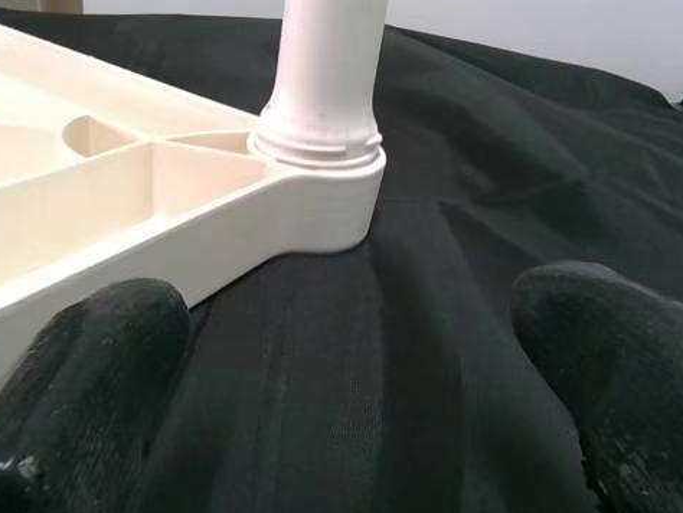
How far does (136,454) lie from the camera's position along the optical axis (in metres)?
0.074

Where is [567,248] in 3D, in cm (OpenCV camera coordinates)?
(8.8, -0.3, 23.2)

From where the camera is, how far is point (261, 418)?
0.137m

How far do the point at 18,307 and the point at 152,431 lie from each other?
0.160 ft

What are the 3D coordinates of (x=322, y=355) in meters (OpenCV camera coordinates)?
(-0.006, 0.027, 0.160)

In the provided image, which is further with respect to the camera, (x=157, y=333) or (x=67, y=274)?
(x=67, y=274)

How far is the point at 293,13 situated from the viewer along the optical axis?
0.583ft

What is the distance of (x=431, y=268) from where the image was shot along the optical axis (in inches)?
8.00

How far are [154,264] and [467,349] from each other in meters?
0.088

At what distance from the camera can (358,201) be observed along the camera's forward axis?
0.198m

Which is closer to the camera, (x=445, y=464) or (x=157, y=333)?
(x=157, y=333)

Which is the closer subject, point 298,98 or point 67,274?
point 67,274

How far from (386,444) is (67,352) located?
0.085 m

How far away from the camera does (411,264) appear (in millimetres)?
204

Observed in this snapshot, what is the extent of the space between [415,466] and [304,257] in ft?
0.299

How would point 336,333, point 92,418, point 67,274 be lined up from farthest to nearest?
point 336,333, point 67,274, point 92,418

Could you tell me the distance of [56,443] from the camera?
0.060m

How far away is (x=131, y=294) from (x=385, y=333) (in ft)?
0.320

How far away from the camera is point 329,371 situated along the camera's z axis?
0.507 feet

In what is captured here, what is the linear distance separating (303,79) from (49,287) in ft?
0.344

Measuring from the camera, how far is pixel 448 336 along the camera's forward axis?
0.170m

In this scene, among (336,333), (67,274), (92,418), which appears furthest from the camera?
(336,333)

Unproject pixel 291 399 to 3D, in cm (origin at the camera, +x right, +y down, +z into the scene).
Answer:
(-1.2, 3.5, 14.4)
